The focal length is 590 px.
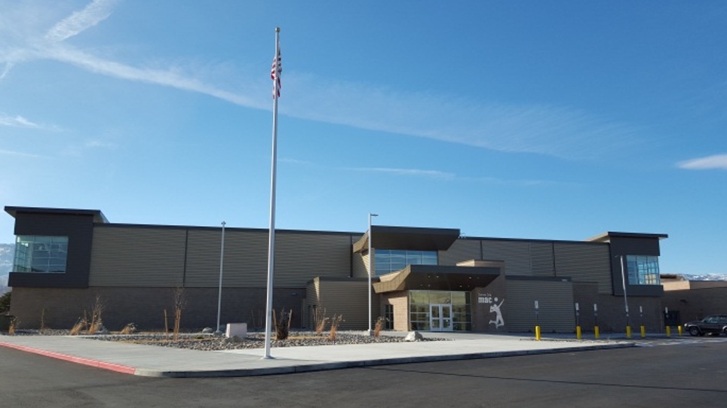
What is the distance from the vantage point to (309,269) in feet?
171

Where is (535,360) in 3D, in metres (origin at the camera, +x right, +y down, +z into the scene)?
(5.54, 5.06, 18.96)

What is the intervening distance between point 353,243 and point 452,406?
1708 inches

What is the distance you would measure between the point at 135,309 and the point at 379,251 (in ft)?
67.7

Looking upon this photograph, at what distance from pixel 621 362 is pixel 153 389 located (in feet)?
45.8

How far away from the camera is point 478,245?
179 ft

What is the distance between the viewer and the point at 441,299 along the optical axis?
143 feet

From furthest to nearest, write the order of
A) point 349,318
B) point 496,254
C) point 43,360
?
point 496,254 → point 349,318 → point 43,360

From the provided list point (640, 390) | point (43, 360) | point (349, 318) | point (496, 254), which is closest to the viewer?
point (640, 390)

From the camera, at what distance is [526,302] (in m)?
44.9

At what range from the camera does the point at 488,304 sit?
42.8 meters

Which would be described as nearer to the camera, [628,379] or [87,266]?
[628,379]

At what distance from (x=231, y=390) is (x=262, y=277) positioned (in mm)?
39630

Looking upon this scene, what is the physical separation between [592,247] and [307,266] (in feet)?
93.3

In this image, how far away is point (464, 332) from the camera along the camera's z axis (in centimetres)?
4166

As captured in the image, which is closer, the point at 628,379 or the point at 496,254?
the point at 628,379

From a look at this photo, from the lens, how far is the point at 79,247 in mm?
47853

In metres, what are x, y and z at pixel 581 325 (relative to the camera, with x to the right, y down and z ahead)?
(19.12, 10.71, 51.87)

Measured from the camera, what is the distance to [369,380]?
13.7m

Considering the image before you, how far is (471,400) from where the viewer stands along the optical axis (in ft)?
35.3

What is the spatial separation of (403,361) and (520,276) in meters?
28.9

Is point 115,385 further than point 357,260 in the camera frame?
No

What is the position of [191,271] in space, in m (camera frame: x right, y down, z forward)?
(-14.45, 5.69, 49.58)
